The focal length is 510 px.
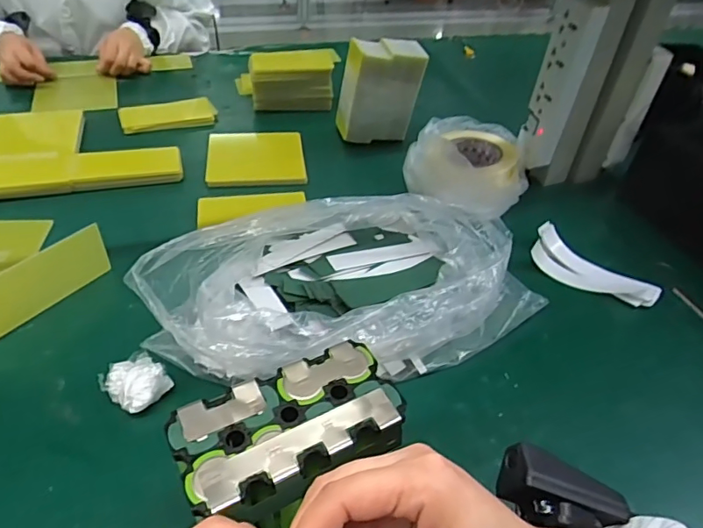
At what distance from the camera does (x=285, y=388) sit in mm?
326

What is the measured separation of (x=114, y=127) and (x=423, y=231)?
54.1cm

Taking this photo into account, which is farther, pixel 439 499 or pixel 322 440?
pixel 322 440

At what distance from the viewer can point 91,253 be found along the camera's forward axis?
0.56 metres

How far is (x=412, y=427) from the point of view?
47.2cm

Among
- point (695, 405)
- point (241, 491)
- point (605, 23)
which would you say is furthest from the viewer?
point (605, 23)

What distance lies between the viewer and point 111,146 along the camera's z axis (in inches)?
31.57

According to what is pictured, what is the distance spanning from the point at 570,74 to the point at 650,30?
9.8 centimetres

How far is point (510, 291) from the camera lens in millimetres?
579

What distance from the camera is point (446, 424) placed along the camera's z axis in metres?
0.47

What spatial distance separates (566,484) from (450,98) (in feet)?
3.33

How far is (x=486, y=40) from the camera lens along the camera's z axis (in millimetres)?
1075

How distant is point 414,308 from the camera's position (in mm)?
471

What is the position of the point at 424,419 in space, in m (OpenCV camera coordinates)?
(0.068, 0.145, 0.477)

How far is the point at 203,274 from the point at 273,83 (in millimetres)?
492

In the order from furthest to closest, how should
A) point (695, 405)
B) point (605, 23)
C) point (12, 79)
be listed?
point (12, 79) > point (605, 23) > point (695, 405)

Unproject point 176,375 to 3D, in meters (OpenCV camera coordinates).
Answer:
(-0.166, 0.106, 0.486)

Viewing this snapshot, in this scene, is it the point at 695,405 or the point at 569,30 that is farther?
the point at 569,30

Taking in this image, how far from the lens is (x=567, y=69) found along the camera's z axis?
0.63 meters

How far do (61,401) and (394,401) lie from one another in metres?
0.33

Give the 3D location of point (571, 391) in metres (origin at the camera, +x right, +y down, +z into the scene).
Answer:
(0.218, 0.126, 0.506)

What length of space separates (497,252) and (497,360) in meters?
0.12
